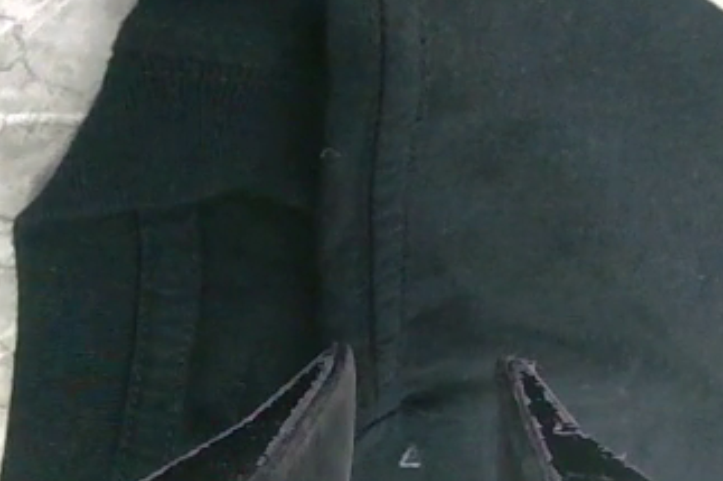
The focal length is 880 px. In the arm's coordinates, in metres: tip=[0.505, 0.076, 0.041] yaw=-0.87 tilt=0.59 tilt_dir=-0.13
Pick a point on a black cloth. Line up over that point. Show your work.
Black cloth: pixel (408, 119)
Going straight down, the gripper lands at: (387, 326)
Error right in the picture ≈ 0.004 m
Error up in the picture ≈ 0.039 m
Picture right, in the arm's axes = (cos(yaw), sin(yaw)) = (cos(-0.87), sin(-0.87)) = (0.645, -0.764)
Picture up, in the arm's axes = (-sin(yaw), cos(yaw)) = (0.764, 0.645)
Move = error right × picture right + error up × picture up = 0.004 × (0.645, -0.764) + 0.039 × (0.764, 0.645) = (0.032, 0.022) m
Goal = tip + move = (0.505, 0.076) + (0.032, 0.022) = (0.537, 0.098) m
Length of the move = √(0.032² + 0.022²) = 0.039 m
Already lined up (within 0.02 m)? 0.039 ≥ 0.02, so no
